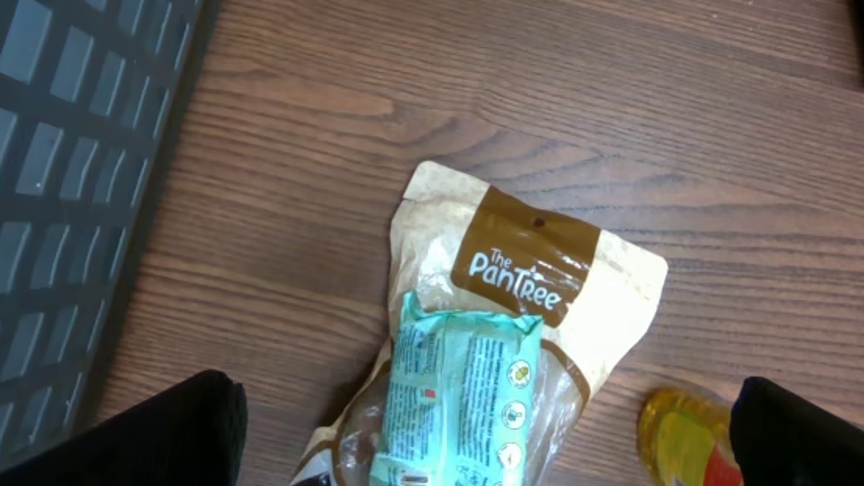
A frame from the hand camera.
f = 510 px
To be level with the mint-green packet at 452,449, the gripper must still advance 10 centimetres.
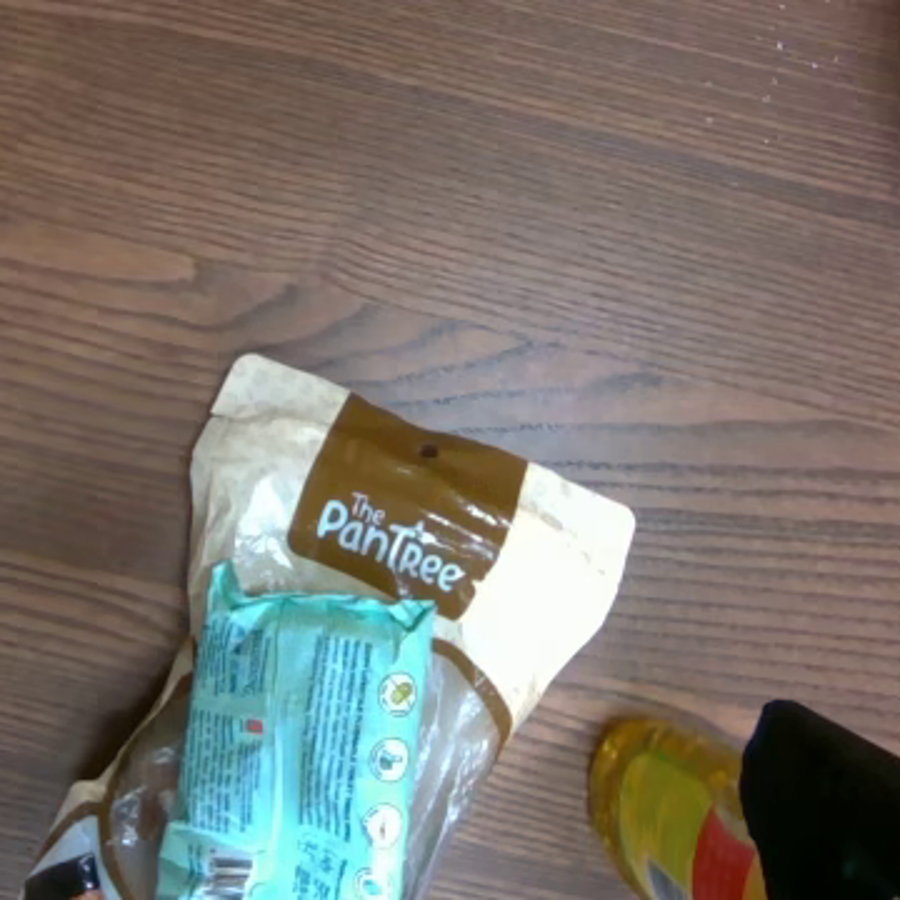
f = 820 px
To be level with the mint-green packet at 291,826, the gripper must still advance 10 centimetres.
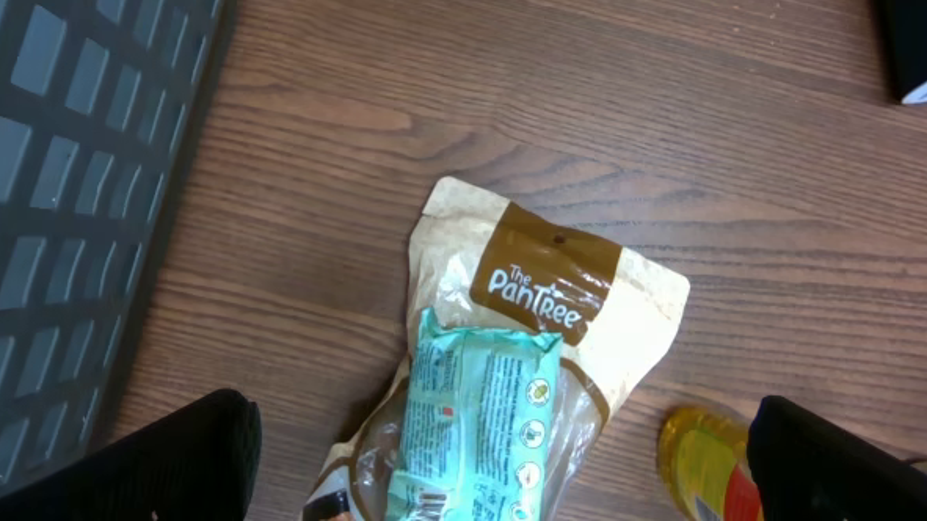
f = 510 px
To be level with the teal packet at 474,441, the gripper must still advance 10 centimetres.
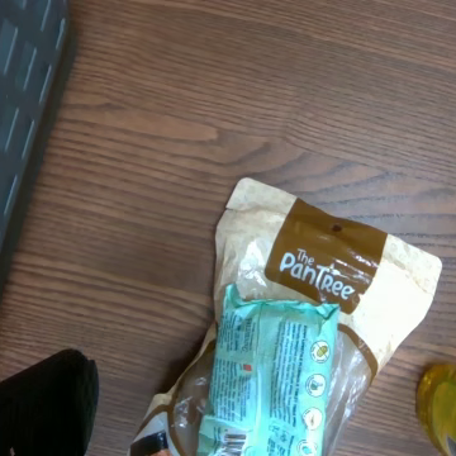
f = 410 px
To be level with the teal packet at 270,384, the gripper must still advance 11 centimetres.
